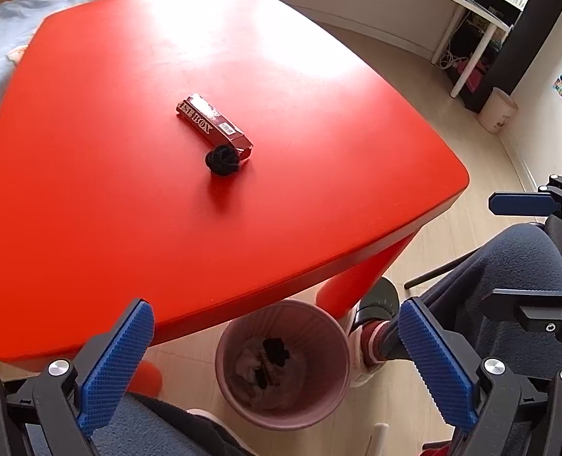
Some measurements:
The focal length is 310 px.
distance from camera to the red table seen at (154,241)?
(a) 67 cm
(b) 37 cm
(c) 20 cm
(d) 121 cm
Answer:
(c)
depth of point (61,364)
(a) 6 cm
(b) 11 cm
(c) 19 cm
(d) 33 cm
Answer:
(a)
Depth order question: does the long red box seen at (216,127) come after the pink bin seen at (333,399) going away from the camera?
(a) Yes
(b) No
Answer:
(b)
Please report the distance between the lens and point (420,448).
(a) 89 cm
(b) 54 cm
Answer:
(b)
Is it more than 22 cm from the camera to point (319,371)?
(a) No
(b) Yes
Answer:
(b)
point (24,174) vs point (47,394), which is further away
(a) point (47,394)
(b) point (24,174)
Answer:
(b)
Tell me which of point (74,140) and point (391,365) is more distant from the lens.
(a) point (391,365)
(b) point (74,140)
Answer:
(a)
